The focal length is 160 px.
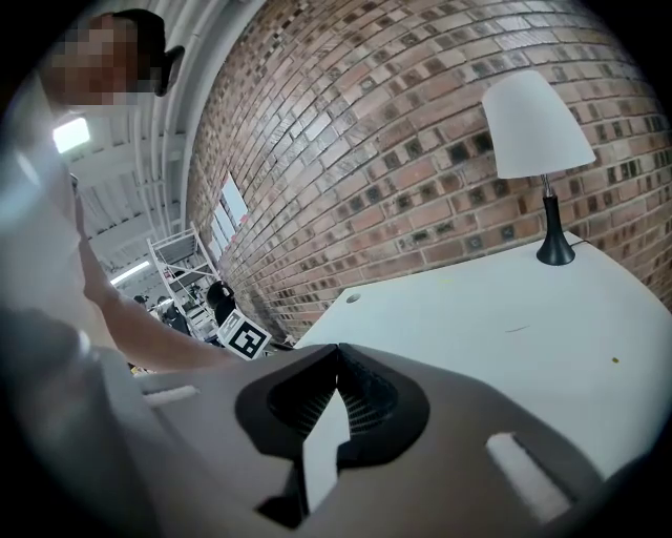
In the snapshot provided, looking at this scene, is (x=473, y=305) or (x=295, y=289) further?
(x=295, y=289)

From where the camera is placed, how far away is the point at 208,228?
1.358m

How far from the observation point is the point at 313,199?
578 millimetres

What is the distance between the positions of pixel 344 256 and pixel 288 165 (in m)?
0.441

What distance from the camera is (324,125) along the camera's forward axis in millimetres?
422

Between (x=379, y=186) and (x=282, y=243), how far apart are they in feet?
1.814

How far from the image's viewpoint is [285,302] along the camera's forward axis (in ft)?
3.489

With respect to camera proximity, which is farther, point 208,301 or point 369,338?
point 208,301

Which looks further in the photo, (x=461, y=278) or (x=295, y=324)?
(x=295, y=324)

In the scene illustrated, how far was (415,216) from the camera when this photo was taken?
42.6cm

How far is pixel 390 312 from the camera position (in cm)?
38.3

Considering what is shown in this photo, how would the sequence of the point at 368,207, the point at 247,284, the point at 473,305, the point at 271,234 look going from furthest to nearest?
the point at 247,284 → the point at 271,234 → the point at 368,207 → the point at 473,305

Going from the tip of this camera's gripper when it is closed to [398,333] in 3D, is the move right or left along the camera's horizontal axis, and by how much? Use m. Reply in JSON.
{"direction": "right", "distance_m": 0.132}

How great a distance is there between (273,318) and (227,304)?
456mm

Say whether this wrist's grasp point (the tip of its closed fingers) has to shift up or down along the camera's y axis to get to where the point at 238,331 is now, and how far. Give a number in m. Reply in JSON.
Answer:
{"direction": "down", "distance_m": 0.061}

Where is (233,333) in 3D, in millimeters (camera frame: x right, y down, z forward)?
(-183, 117, 236)

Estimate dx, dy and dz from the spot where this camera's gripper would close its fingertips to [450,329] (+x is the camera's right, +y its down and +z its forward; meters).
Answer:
(0.209, 0.059, 0.132)

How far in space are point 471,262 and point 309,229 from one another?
0.597 m

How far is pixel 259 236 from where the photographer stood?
2.888 ft

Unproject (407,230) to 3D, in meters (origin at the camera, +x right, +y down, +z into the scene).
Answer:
(0.213, -0.111, 0.455)

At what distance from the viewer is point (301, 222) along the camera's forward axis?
0.659 meters

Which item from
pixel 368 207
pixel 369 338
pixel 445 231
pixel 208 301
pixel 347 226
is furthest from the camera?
pixel 208 301

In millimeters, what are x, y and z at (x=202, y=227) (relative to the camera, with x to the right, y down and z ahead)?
(-1580, -457, 1480)

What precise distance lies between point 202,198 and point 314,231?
4.648 ft

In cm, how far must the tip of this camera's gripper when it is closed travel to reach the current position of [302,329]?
111.5

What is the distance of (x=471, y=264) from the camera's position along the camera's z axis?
36.4cm

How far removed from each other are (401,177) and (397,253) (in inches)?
9.36
